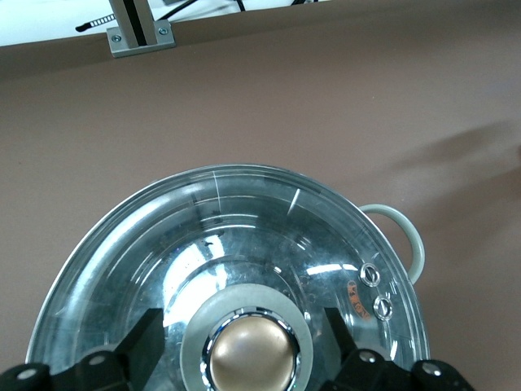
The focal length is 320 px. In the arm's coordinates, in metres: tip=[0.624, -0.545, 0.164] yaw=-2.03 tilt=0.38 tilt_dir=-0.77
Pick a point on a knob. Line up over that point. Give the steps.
Knob: at (253, 358)
Where the gripper would land: (243, 318)
Error right in the image ≈ 0.003 m
Error up in the image ≈ -0.015 m
Image right, in the arm's axes = (cos(yaw), sin(yaw)) = (cos(-2.03), sin(-2.03)) = (-0.443, -0.896)
Image up, in the arm's axes = (-sin(yaw), cos(yaw)) = (0.896, -0.443)
Move = error right * image right + error up * image up = 0.003 * (-0.443, -0.896) + (-0.015) * (0.896, -0.443) = (-0.015, 0.004) m
Goal = tip + move = (0.624, -0.545) + (-0.015, 0.004) = (0.609, -0.541) m
Distance to move = sqrt((-0.015)^2 + 0.004^2) = 0.016 m
Already lined up (within 0.02 m)? 0.016 < 0.02, so yes
